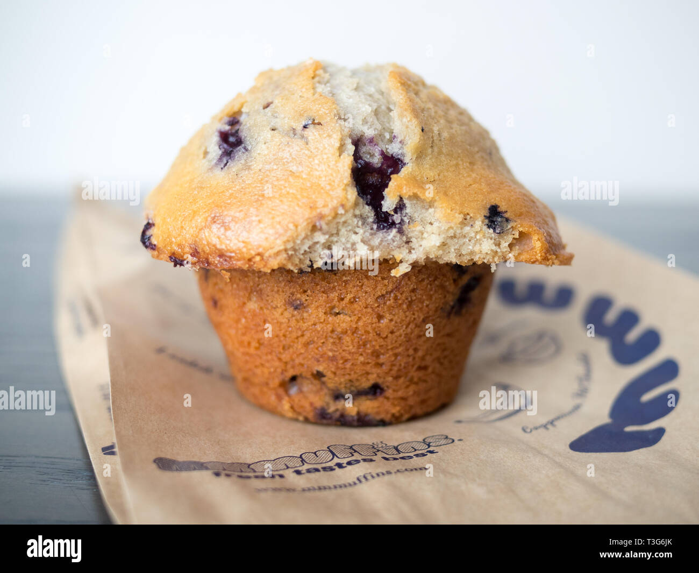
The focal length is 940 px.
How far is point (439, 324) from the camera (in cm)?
21.5
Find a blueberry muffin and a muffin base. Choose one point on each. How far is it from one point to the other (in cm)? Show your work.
Blueberry muffin: at (347, 239), depth: about 19.1 cm
Muffin base: at (347, 339), depth: about 20.9 cm
Gap across the image: about 2.1 cm
Depth gap = 20.9 - 19.1 = 1.8 cm
Straight-line distance = sqrt(gap across the image^2 + depth gap^2) = sqrt(2.1^2 + 1.8^2) = 2.8 cm
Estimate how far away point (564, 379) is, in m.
0.249
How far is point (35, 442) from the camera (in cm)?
20.5
